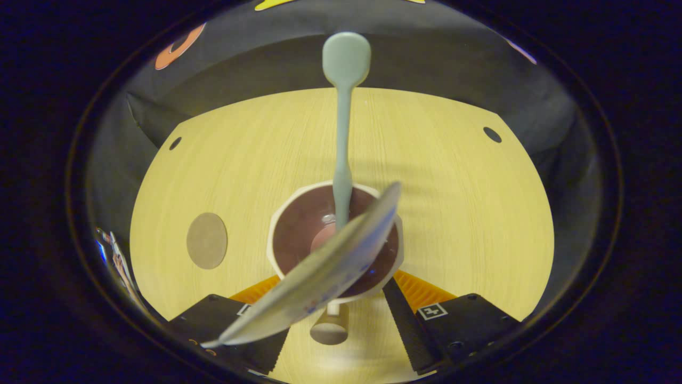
Operator: Tell me which of the spot at column 234, row 167 and the spot at column 419, row 224 is more distant from the lens.
Robot: The spot at column 234, row 167, by depth.
Operator: The spot at column 437, row 93 and the spot at column 303, row 217: which of them is farther from the lens?
Robot: The spot at column 437, row 93, by depth.
Operator: farther from camera: the desk at column 452, row 213 than the pale cup at column 281, row 213? (yes/no)
Robot: Yes.
Operator: how far is the desk at column 452, row 213 from the coaster at column 207, row 240 in real life
Robot: Best guess: 36.2 cm.
Operator: Estimate depth: the spot at column 283, row 201.
Robot: Depth: 21.5 cm.
Operator: Depth of the coaster at column 207, row 240 from the viewer?
Robot: Estimated at 19.1 cm.
Operator: depth from camera for the spot at column 446, row 144
Robot: It's about 25.0 cm away.
Operator: Is the spot at column 477, row 144 more than 10 cm from where the picture was taken? (yes/no)
Robot: Yes.
